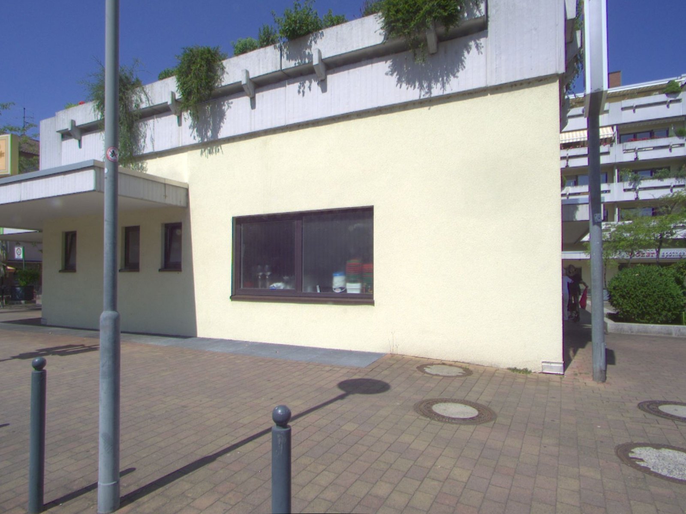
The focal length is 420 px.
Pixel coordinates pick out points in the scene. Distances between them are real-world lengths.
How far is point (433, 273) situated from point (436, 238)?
516 millimetres

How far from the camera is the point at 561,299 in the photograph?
5805 mm

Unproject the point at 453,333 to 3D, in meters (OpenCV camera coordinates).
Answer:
(1.64, 1.10, 6.36)

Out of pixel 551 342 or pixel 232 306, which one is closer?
pixel 551 342

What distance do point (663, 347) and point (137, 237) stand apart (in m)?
11.2

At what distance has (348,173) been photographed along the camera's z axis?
715cm

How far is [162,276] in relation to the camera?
343 inches

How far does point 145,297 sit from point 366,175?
223 inches

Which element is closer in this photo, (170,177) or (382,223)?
(382,223)

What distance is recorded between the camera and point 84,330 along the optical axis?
9.42 meters

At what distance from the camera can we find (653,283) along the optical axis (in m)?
10.4

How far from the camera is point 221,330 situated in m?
8.16

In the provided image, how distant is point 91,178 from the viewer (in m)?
6.83

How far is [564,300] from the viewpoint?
576 cm

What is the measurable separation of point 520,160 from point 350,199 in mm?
2601

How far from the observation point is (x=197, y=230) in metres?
8.53

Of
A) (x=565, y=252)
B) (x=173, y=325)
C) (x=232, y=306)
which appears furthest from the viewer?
(x=173, y=325)

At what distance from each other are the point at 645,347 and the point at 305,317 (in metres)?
6.66

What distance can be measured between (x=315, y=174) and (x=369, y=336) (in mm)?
2848

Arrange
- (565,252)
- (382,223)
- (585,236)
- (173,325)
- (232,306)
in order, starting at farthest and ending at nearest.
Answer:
(585,236) → (173,325) → (232,306) → (382,223) → (565,252)

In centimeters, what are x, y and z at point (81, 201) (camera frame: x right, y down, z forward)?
(-518, -107, 805)

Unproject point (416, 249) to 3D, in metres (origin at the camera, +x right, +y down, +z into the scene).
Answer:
(1.15, -0.11, 6.64)

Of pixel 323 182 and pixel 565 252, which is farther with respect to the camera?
pixel 323 182
